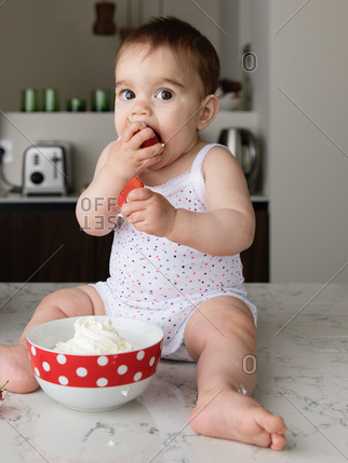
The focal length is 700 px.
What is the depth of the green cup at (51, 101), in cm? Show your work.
Endpoints: (50, 88), (50, 112)
Real size ~ 11.0 cm
Size in the image = 112 - 88 = 24 px
Distance from the camera = focal length * real size / size in the image = 700 * 11.0 / 24 = 320.8 cm
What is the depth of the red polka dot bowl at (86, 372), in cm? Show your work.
Endpoints: (29, 358), (160, 358)
Real size ~ 13.5 cm
Size in the image = 160 - 29 = 131 px
Distance from the camera = focal length * real size / size in the image = 700 * 13.5 / 131 = 72.1 cm
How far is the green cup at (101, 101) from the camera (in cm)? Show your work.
Endpoints: (101, 88), (101, 112)
Real size ~ 10.7 cm
Size in the image = 112 - 88 = 24 px
Distance from the camera = focal length * real size / size in the image = 700 * 10.7 / 24 = 312.1 cm
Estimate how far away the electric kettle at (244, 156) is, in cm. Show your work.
Endpoints: (221, 129), (258, 187)
Real size ~ 27.5 cm
Size in the image = sqrt((258 - 221)**2 + (187 - 129)**2) = 69 px
Distance from the camera = focal length * real size / size in the image = 700 * 27.5 / 69 = 279.0 cm
